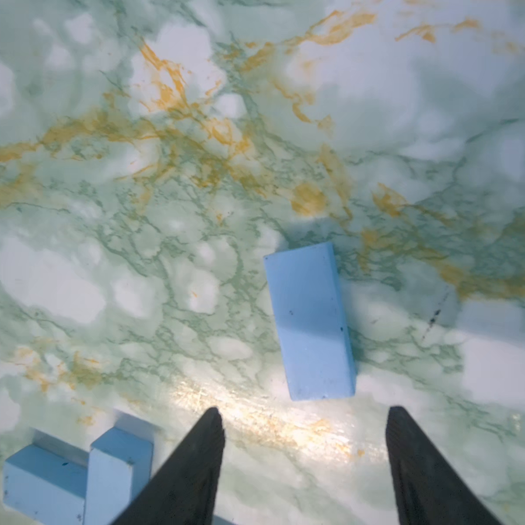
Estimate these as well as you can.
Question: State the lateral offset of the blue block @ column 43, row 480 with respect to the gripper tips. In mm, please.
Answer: left by 148 mm

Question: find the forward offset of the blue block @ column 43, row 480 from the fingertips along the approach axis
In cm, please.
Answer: 3.4 cm

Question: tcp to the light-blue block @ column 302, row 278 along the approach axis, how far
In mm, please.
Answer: 40 mm

